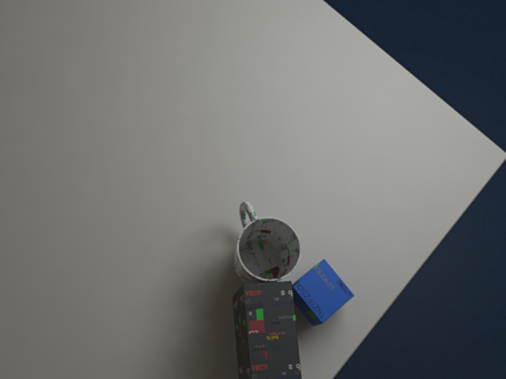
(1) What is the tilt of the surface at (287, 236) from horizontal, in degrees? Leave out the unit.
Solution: 87
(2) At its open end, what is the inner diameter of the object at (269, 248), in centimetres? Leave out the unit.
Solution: 7
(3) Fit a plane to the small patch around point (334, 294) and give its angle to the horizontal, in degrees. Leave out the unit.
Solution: 0
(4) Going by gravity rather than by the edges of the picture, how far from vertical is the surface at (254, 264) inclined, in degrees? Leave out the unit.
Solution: 90
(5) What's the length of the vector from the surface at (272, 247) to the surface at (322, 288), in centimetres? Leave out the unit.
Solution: 9
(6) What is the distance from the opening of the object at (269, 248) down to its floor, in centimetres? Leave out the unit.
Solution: 9
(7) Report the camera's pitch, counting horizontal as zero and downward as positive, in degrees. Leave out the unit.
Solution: 72
